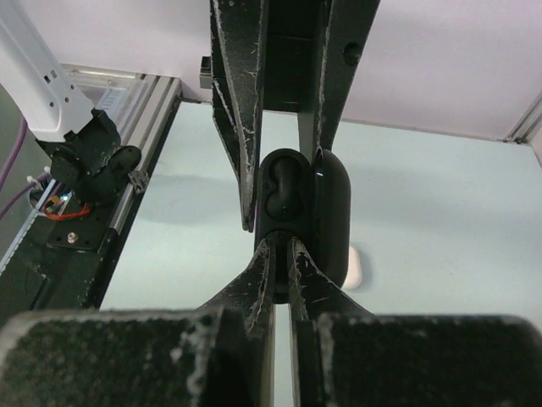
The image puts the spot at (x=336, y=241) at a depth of 139 mm.
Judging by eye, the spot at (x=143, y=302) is 480 mm from the camera.
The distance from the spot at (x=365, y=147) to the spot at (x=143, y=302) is 459 mm.
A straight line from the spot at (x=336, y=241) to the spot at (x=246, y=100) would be 70 mm long.
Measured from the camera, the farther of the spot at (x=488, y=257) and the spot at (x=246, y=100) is the spot at (x=488, y=257).
